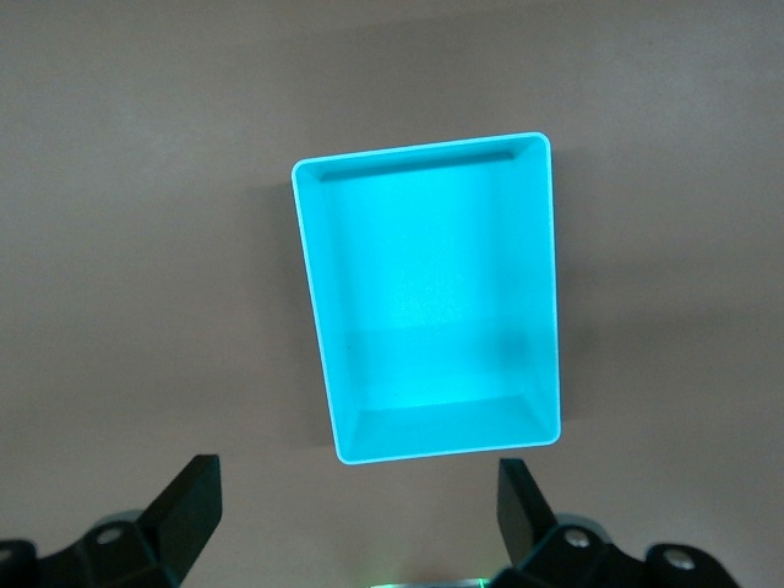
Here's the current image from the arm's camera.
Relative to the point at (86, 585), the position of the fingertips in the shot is higher.
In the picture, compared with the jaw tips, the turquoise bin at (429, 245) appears higher.
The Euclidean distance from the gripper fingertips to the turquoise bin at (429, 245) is 40.3 cm.
